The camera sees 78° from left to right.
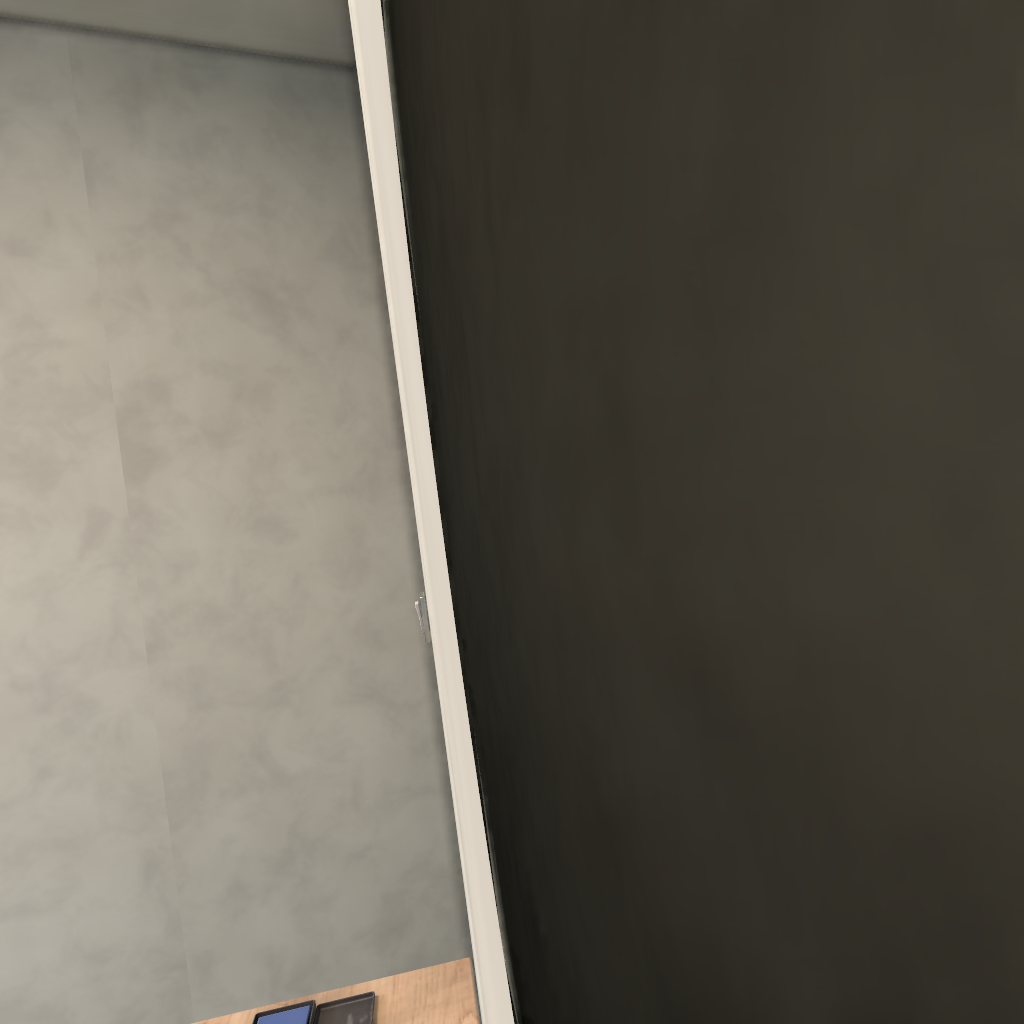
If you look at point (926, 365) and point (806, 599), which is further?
point (806, 599)

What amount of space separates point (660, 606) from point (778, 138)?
18.1 centimetres

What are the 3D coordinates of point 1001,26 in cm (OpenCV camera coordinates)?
(7.7, -7.7, 9.9)

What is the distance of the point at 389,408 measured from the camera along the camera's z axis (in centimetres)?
206.8

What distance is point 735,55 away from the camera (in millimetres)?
170

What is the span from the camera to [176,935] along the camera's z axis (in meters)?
1.76

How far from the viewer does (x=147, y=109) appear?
1847mm

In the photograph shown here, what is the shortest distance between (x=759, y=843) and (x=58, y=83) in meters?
2.45

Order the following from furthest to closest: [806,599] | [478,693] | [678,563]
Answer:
[478,693], [678,563], [806,599]

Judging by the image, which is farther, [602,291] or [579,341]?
[579,341]

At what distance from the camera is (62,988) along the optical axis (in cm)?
166.2

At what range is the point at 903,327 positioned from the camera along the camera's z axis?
0.414 feet

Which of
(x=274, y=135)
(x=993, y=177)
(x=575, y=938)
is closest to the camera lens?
(x=993, y=177)

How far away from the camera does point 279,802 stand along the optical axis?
188.2cm

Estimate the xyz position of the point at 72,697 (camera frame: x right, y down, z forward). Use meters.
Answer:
(-1.191, 0.503, 1.703)

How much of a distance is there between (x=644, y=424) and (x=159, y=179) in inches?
84.26

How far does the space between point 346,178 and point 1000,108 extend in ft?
7.52

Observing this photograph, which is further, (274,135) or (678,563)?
(274,135)

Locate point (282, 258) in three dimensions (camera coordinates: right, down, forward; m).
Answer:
(-0.718, -0.793, 1.967)

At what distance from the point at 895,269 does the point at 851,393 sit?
0.03 meters

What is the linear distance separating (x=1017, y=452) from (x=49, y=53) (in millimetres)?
2506

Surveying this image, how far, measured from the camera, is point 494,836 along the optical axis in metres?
1.74

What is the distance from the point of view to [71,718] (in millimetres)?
1700
